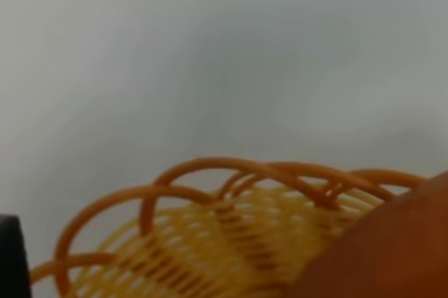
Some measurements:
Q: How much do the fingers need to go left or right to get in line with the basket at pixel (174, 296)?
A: Left 1.7 inches
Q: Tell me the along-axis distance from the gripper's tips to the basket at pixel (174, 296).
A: 2.7 inches
